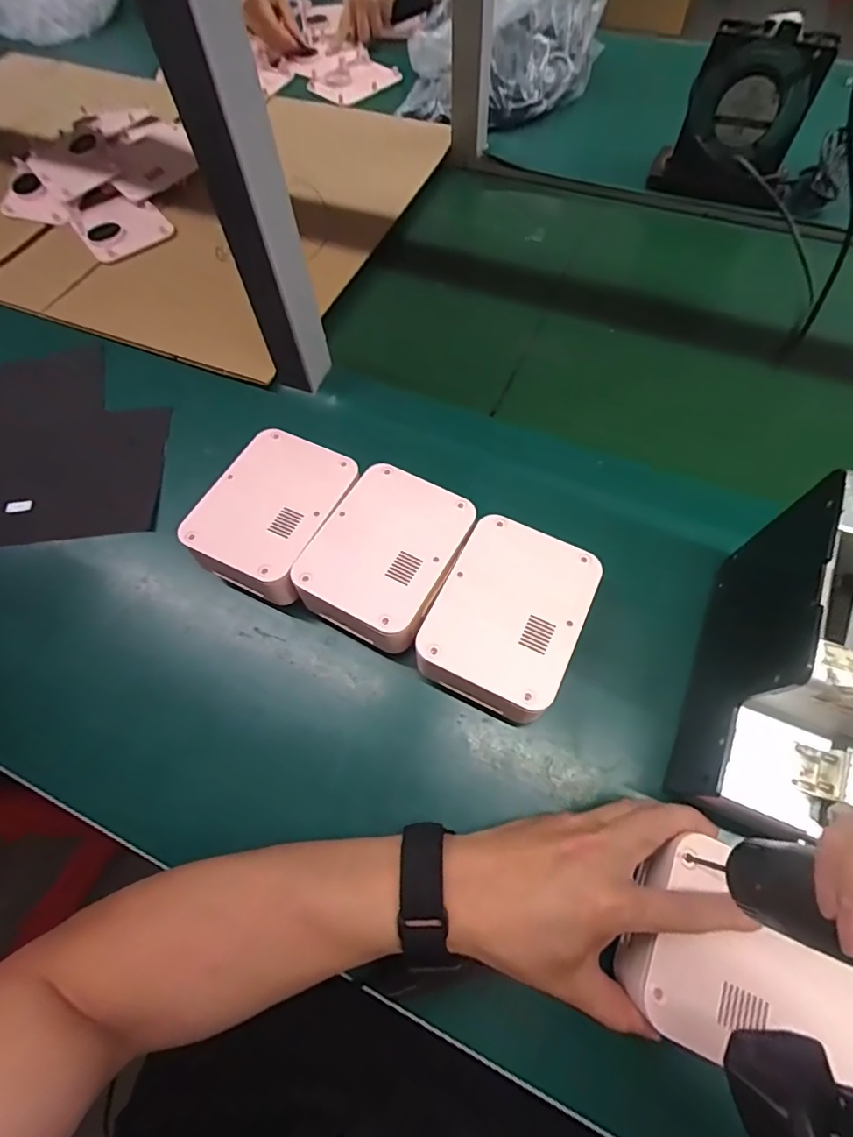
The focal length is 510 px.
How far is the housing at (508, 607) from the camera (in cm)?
37.7
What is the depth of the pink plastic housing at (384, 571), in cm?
40.3
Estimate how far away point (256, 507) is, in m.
0.39
